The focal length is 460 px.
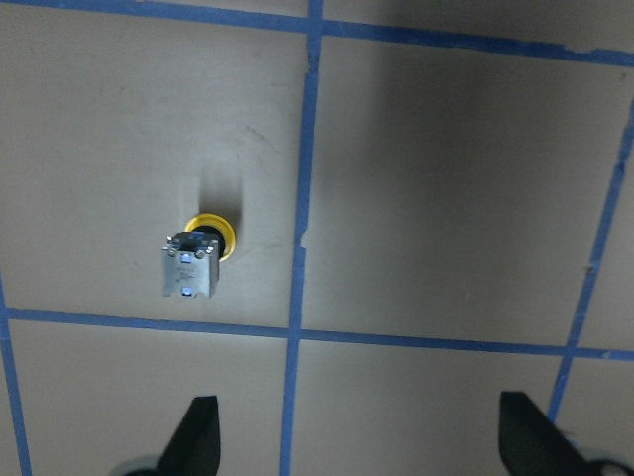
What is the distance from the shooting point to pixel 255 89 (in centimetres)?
32.5

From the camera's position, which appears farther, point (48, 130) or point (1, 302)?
point (1, 302)

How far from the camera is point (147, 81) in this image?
1.054 feet

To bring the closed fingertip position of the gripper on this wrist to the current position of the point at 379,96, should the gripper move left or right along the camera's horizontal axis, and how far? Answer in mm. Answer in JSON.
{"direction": "right", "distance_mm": 31}

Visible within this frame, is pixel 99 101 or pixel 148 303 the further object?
pixel 148 303

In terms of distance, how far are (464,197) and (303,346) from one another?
180 millimetres

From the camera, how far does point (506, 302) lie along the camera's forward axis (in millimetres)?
385

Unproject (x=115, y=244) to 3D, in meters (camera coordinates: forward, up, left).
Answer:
(0.360, -0.004, 0.160)

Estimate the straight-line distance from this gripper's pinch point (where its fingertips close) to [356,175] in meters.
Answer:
0.215

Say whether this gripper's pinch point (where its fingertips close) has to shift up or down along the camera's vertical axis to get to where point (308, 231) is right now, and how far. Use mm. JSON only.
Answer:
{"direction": "up", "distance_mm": 64}

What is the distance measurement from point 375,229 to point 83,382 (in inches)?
11.23

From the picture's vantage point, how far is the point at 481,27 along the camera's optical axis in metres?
0.315

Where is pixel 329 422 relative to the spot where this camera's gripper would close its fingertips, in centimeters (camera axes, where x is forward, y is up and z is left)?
(26.0, -11.0, 0.4)

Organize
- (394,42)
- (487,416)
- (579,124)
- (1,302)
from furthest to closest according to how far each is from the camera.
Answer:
(487,416) > (1,302) > (579,124) > (394,42)

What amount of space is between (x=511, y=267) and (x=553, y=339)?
8.2cm

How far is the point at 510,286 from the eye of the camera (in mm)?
380

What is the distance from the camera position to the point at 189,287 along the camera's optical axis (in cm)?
29.1

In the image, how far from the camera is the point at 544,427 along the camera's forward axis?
0.396 ft

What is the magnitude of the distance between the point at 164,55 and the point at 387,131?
0.541 feet

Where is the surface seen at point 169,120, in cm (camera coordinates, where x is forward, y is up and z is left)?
(33.0, 8.6, 10.8)

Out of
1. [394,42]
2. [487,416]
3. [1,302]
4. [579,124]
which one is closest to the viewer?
[394,42]

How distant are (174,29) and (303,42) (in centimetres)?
8.7

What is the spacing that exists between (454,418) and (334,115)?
0.292 metres

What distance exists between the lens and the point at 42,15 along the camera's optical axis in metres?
0.306

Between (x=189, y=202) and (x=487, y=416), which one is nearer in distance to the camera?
(x=189, y=202)

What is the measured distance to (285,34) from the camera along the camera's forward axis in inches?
12.36

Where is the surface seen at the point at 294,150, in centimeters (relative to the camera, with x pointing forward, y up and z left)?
(34.0, 6.6, 1.8)
